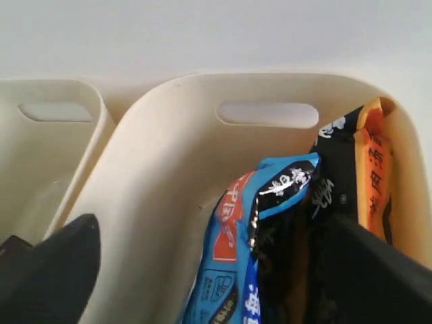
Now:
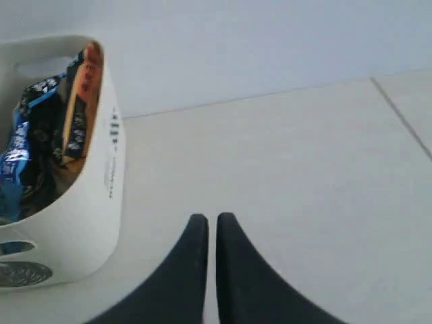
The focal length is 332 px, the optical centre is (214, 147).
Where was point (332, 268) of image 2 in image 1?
out of view
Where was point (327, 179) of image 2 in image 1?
out of view
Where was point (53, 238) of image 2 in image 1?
out of view
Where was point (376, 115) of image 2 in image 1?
out of view
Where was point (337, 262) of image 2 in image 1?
out of view
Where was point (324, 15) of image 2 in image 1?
out of view
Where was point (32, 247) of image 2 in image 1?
out of view
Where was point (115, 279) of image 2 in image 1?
out of view
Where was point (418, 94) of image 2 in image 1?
out of view
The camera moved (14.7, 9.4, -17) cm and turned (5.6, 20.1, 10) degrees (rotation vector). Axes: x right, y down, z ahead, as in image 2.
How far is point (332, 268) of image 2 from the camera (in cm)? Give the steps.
Match in image 1: out of view, so can't triangulate
Estimated depth: about 34.2 cm
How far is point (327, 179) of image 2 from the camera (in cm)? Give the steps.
Match in image 1: out of view, so can't triangulate
Estimated depth: about 41.2 cm
